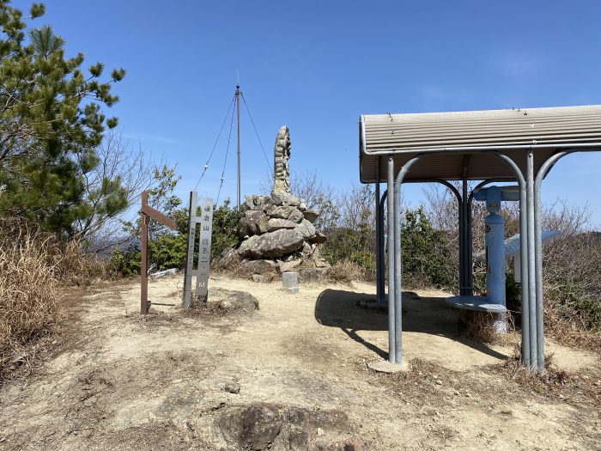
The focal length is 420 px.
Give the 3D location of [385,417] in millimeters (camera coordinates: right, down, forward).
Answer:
(726, 1634, 3545)

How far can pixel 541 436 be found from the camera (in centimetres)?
329

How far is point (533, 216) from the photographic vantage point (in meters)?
4.49

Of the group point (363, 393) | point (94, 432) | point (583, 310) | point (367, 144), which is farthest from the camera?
point (583, 310)

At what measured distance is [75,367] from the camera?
4297 mm

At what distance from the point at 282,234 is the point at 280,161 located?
2.40 meters

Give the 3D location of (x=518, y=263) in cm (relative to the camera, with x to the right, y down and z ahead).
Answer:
(324, 56, 620)

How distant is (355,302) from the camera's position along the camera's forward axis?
313 inches

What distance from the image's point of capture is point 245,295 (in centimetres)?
720

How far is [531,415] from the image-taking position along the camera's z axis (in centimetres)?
362

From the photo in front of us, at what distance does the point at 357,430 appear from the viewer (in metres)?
3.31

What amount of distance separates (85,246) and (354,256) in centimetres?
749

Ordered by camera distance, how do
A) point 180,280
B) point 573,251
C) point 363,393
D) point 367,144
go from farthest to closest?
point 573,251
point 180,280
point 367,144
point 363,393

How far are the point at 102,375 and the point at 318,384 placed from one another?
208 centimetres

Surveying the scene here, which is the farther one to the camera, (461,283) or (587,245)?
(587,245)

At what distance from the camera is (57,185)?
7523 mm

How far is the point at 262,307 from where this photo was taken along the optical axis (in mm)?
7398

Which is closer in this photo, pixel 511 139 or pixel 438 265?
pixel 511 139

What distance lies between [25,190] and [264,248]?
566 cm

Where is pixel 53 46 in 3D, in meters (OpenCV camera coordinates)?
(-4.82, -3.49, 8.15)

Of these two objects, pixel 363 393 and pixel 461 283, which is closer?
pixel 363 393

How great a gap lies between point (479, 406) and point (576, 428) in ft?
2.41

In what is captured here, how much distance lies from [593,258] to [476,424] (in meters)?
9.81
